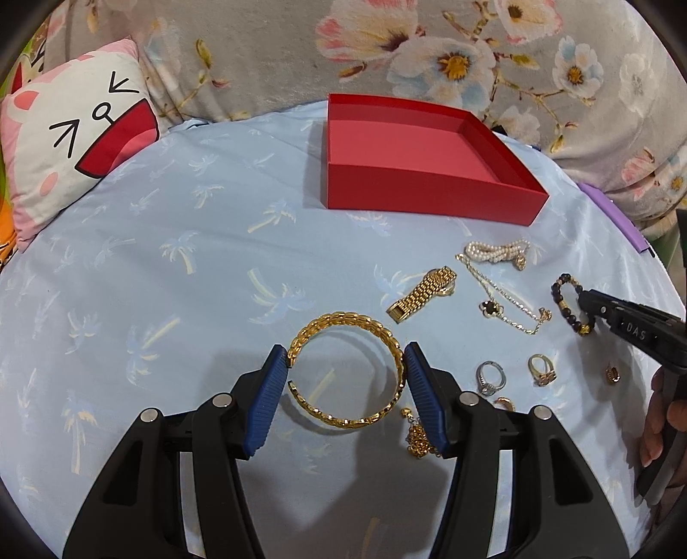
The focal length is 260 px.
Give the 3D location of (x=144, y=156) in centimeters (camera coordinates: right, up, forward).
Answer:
(-32.7, 20.1, 30.8)

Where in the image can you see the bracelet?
(556, 293)

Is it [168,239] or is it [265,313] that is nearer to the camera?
[265,313]

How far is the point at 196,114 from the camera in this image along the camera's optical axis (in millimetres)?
418

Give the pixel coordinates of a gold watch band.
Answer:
(422, 293)

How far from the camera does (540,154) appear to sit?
39.1 centimetres

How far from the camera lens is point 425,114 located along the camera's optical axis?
0.361 meters

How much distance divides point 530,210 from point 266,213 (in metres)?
0.278

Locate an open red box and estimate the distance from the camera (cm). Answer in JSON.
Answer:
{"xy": [430, 193], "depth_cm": 22.1}

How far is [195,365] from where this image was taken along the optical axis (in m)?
0.124

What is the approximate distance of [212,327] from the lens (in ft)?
0.466

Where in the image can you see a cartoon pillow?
(77, 141)

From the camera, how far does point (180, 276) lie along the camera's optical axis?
166 millimetres

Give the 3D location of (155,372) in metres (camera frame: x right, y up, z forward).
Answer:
(-0.108, -0.054, 0.116)

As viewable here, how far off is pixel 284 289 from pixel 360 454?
109 millimetres

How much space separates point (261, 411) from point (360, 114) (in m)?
0.424

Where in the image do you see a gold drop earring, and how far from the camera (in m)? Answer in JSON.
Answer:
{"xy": [418, 439], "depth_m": 0.107}

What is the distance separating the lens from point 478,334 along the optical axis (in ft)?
0.502

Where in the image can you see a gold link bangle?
(343,320)

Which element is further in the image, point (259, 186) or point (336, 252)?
point (259, 186)

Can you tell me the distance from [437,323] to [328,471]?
0.108 meters

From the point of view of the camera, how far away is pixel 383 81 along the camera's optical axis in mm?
401

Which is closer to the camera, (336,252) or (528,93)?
(336,252)
